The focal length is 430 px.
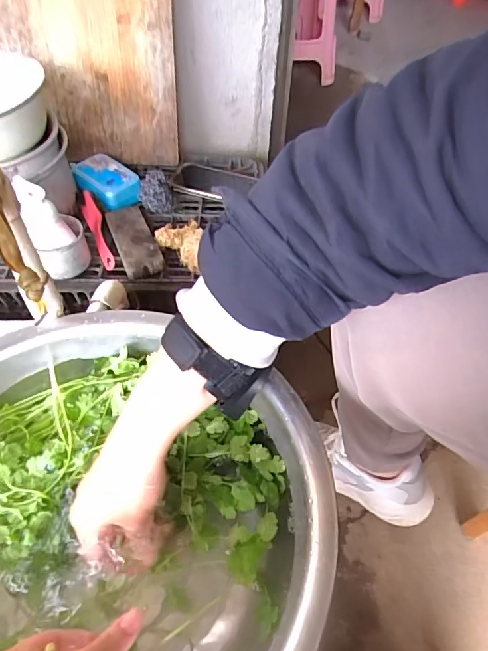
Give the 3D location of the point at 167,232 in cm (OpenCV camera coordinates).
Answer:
(-11.7, -14.2, 68.6)

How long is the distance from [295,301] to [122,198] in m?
0.554

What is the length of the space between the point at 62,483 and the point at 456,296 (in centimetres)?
35.9

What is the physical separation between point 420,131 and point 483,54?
3.8 centimetres

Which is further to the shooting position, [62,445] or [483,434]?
[62,445]

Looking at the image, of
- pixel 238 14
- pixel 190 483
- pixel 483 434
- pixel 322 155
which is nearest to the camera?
pixel 322 155

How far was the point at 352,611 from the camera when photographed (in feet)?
1.954

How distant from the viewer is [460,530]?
26.37 inches

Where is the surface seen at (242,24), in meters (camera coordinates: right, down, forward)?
(-0.002, -0.531, 0.794)

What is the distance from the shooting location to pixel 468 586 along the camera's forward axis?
0.614m

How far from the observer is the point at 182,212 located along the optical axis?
31.01 inches

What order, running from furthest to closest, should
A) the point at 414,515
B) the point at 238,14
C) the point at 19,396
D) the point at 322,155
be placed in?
the point at 238,14
the point at 414,515
the point at 19,396
the point at 322,155

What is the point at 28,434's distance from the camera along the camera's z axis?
1.391 ft

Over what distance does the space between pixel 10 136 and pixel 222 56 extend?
17.43 inches

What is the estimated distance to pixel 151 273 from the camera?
64.9 cm

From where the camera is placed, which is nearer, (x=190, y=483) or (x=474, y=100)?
(x=474, y=100)

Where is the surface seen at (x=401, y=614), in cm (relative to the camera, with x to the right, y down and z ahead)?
(22.5, 41.4, 59.4)

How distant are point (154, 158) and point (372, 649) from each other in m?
0.864

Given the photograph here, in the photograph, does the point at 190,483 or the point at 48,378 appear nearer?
the point at 190,483

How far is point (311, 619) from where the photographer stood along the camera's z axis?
27.2 cm

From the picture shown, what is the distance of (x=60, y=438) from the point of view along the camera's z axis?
0.417 metres

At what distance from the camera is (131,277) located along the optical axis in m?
0.643

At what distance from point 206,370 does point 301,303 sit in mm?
81
